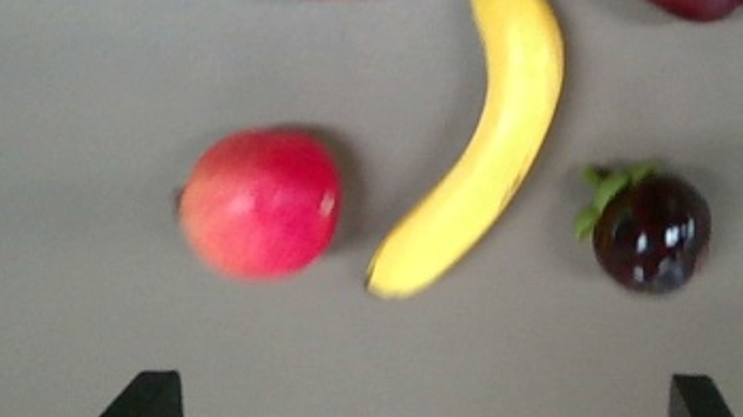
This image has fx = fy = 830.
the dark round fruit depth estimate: 38.9 centimeters
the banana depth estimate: 40.2 centimeters
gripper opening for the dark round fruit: 5.8 centimeters
